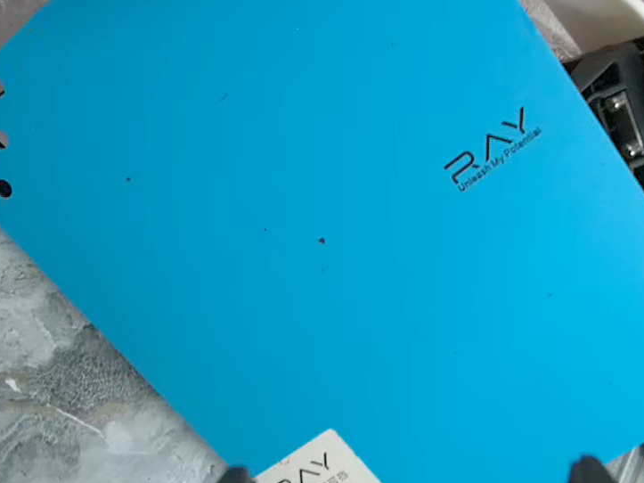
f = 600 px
Question: How far away from the viewer does the point at column 96, row 310 sit?
[A] 48.8 cm
[B] 29.7 cm
[C] 18.1 cm
Answer: B

Question: Estimate how far from the lens the point at column 219, row 269 is.
[A] 39.3 cm
[B] 27.0 cm
[C] 57.2 cm
[D] 18.5 cm
Answer: B

Question: The point at column 48, row 213 is how far from the point at column 583, row 298?
[A] 22.8 cm
[B] 11.8 cm
[C] 84.3 cm
[D] 43.8 cm
Answer: A

Question: For the point at column 359, row 199 and the point at column 48, row 213, whose distance to the camera is larger?
[A] the point at column 48, row 213
[B] the point at column 359, row 199
Answer: A

Question: farther from camera: the point at column 583, row 298 than the point at column 57, row 211?
[A] No
[B] Yes
Answer: A

Question: what depth is the point at column 243, row 163 at
[A] 24.5 cm
[B] 9.0 cm
[C] 14.9 cm
Answer: A

Question: Distance between the point at column 96, row 310 and the point at column 359, row 199 please
[A] 8.3 cm
[B] 22.4 cm
[C] 13.6 cm
Answer: C

